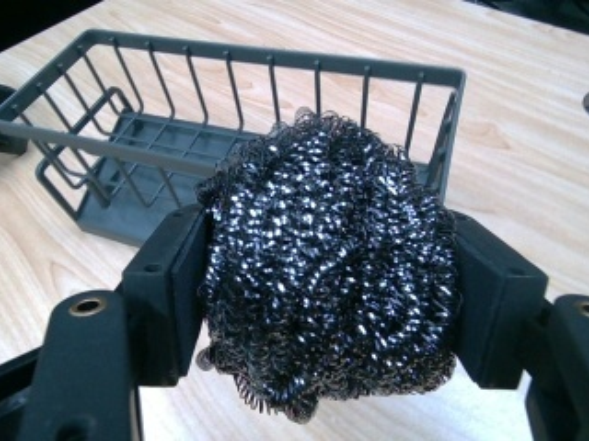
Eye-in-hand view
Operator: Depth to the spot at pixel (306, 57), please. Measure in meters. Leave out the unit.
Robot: 0.213
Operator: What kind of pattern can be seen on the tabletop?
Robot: The tabletop has a light wood-grain pattern.
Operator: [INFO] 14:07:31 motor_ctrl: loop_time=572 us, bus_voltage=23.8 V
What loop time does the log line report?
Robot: The log line reports a loop time of 572 us.
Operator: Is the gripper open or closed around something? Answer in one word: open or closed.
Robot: Closed
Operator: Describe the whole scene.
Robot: A gripper with dark jaws is holding a shiny, curly metal scourer. Behind it, a dark grey wire-style basket sits on a light wooden surface.
